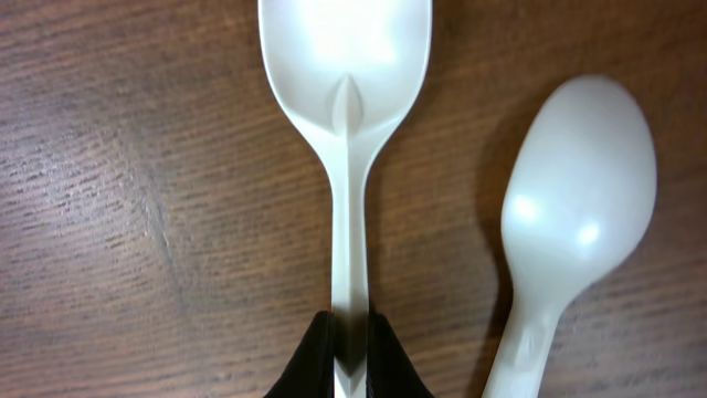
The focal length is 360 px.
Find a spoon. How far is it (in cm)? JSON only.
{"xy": [580, 194], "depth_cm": 7.9}
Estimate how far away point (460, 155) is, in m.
0.091
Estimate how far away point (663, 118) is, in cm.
8.9
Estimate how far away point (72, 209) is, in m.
0.097
